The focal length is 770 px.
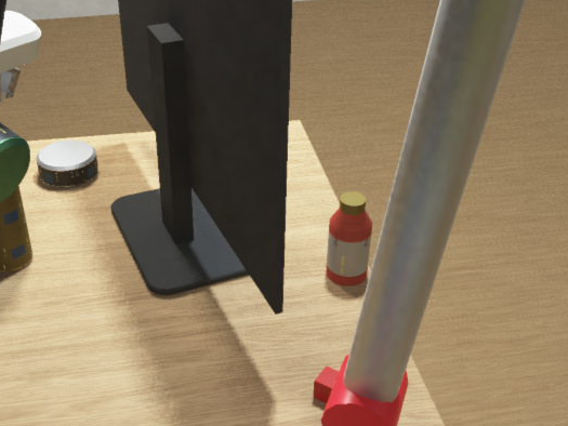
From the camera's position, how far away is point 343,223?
35.12 inches

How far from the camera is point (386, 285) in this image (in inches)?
20.95

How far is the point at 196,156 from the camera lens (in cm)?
89.5

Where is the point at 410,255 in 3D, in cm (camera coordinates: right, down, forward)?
(8.4, 2.8, 51.1)

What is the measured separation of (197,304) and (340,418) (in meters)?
0.334

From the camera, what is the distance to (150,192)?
107.5cm

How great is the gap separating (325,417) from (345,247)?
319mm

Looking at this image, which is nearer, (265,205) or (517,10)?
(517,10)

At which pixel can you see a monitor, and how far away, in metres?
[209,115], 0.814 metres

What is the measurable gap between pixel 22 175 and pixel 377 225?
205.6 cm

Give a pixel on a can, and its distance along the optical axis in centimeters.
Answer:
[67, 163], 108.7 centimeters

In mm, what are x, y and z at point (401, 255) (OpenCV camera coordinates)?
(78, 28, 513)

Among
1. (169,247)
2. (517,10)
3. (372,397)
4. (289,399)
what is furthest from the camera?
(169,247)

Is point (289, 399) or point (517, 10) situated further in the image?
point (289, 399)

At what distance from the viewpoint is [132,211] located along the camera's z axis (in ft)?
3.402

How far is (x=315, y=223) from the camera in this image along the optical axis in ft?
3.417

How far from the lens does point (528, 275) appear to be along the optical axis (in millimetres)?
2413

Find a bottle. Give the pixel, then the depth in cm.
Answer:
[348, 241], 89.6 cm

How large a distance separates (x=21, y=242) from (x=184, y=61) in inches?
11.86

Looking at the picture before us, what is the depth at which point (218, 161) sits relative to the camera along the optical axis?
2.697ft
